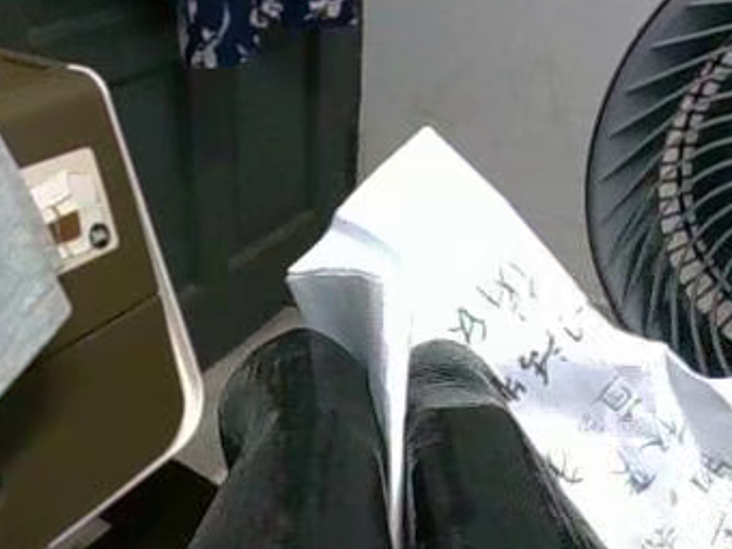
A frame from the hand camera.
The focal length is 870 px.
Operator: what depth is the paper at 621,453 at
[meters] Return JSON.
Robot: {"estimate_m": 0.123}
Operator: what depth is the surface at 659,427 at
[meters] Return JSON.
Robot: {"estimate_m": 0.125}
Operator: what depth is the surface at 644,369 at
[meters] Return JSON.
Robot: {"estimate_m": 0.124}
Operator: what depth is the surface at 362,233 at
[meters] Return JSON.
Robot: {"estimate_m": 0.106}
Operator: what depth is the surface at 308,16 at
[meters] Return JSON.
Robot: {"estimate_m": 1.233}
